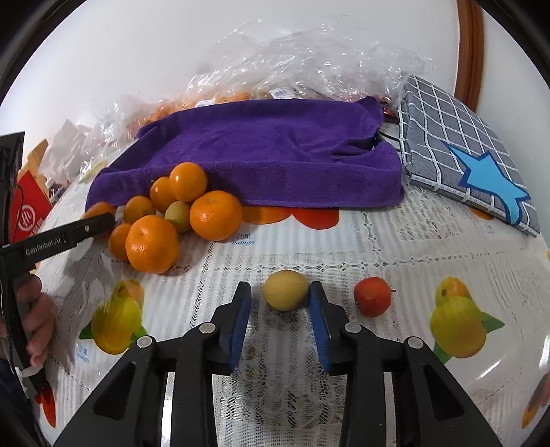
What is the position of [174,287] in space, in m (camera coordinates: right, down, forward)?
(-0.075, 0.038, 0.134)

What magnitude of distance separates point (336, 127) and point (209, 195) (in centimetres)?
21.7

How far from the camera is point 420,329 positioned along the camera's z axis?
100 millimetres

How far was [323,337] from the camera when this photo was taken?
0.070 m

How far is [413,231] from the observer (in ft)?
0.496

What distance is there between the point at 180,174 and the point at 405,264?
177 millimetres

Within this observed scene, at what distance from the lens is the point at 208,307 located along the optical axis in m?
0.124

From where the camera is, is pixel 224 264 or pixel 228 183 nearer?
pixel 224 264

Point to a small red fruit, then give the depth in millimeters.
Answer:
(373, 296), 107 millimeters

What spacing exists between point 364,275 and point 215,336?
0.101 metres

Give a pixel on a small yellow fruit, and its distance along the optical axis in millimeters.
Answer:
[285,290], 110 millimeters

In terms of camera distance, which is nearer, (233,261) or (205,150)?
(233,261)

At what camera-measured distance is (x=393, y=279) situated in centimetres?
12.6

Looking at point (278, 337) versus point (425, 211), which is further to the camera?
point (425, 211)

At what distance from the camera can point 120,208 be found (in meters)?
0.201

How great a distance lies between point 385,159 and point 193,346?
0.194 m

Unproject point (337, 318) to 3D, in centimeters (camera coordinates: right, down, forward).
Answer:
(2.4, 3.4, 7.9)

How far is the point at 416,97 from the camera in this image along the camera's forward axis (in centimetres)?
24.3

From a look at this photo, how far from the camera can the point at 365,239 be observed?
5.90 inches
